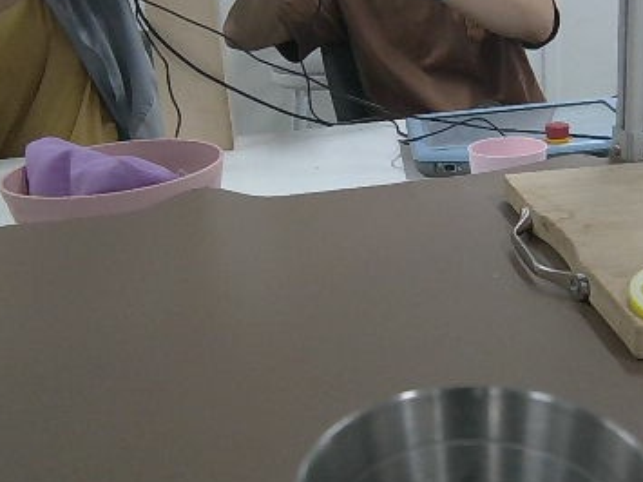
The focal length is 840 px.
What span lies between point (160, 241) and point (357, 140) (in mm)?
672

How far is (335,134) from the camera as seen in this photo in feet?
4.085

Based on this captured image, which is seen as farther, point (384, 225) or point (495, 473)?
point (384, 225)

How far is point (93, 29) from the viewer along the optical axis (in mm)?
1469

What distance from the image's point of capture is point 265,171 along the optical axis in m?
1.087

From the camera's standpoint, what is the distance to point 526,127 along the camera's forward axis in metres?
1.048

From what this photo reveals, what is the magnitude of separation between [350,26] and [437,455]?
140.6cm

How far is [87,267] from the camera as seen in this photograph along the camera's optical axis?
529mm

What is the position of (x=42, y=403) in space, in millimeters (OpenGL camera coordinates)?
(-118, -69, -377)

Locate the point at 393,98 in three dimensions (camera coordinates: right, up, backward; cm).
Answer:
(13.7, 26.9, -158.1)

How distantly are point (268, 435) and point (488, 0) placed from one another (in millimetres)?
1152

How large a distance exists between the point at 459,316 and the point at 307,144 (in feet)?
2.669

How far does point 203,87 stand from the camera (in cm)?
118.3

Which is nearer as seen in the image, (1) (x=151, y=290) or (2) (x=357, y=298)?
(2) (x=357, y=298)

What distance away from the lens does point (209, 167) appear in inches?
29.79

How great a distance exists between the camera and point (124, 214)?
618mm

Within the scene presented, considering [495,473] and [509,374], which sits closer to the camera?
[495,473]

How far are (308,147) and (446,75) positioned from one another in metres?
0.492

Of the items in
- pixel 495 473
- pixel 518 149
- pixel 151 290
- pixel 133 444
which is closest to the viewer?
pixel 495 473

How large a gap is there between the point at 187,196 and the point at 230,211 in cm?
4.2

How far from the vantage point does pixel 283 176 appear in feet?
3.448

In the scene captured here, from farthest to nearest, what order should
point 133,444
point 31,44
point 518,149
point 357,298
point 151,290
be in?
point 31,44
point 518,149
point 151,290
point 357,298
point 133,444

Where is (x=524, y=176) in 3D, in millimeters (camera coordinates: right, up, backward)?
(136, 43, -553)
